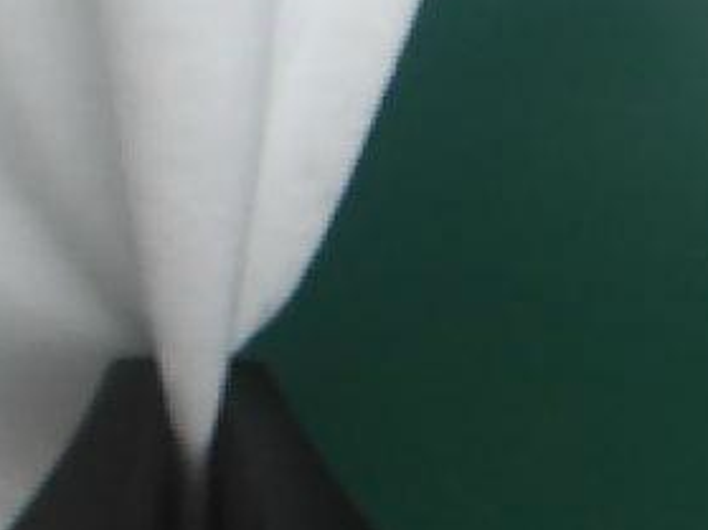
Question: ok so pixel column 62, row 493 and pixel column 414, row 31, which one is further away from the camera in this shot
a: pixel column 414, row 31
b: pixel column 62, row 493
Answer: a

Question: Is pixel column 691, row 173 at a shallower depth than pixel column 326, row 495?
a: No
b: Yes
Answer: a

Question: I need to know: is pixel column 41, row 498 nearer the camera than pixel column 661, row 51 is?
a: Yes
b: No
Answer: a

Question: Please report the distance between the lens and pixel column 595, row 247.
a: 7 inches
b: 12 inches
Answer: a

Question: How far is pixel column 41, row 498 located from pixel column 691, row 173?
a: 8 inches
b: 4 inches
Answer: b

